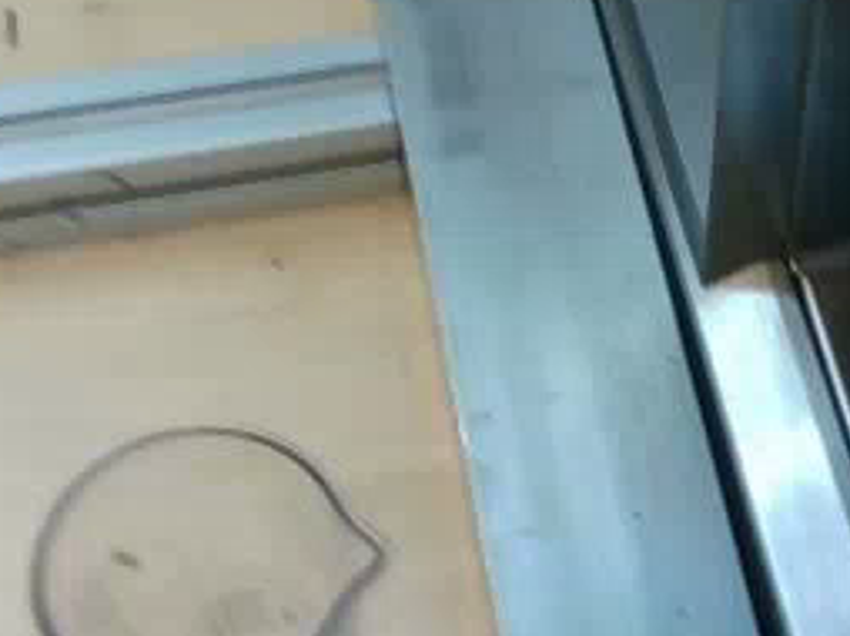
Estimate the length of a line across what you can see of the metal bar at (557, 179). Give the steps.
True span ≈ 5.0 cm
Edge pixels: (418, 209), (634, 164)
Span in pixels = √((634 - 418)² + (209 - 164)²) = 221 px
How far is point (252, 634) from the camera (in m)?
0.456
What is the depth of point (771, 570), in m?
0.414
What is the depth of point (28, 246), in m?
0.501
